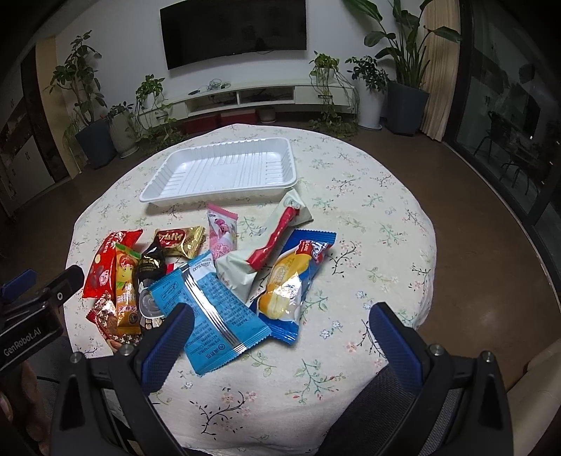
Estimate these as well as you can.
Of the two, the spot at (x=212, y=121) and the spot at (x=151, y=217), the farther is the spot at (x=212, y=121).
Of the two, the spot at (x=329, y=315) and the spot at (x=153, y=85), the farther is the spot at (x=153, y=85).
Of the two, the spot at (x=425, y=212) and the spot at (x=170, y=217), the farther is the spot at (x=425, y=212).
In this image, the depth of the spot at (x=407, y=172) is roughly 131.9 centimetres.
